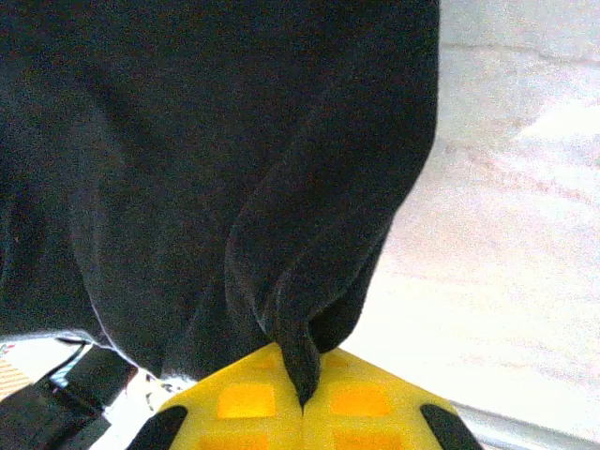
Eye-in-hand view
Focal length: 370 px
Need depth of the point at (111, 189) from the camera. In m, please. Its depth is about 0.155 m.
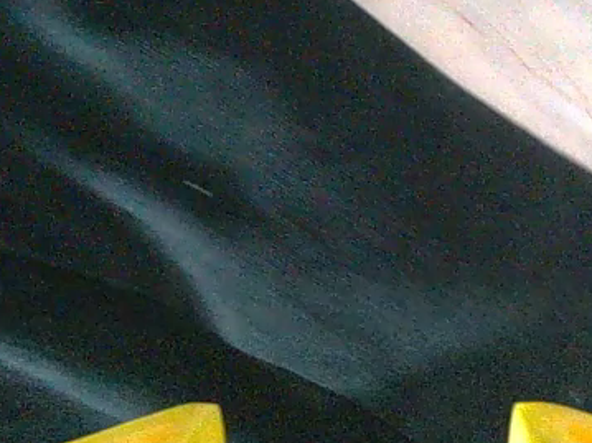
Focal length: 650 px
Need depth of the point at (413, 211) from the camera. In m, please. Its depth is about 0.135 m.
